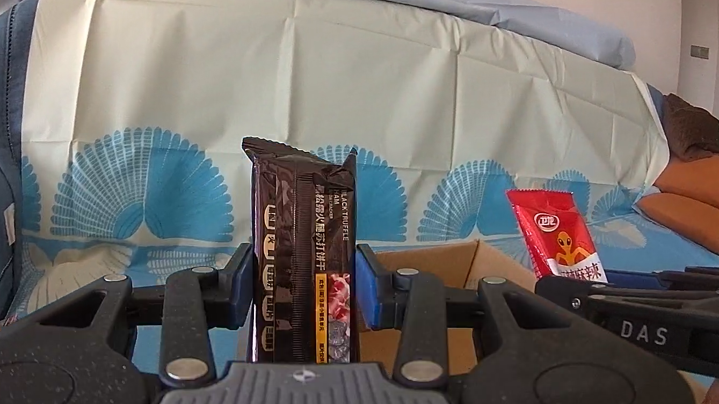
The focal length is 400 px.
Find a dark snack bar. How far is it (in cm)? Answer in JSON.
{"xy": [302, 208], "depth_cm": 15.2}
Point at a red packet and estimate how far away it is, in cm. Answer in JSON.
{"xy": [553, 228], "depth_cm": 20.0}
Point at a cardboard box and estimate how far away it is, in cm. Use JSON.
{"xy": [460, 264], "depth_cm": 43.5}
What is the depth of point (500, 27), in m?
0.765
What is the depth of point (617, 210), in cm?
90.0
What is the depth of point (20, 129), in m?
0.471
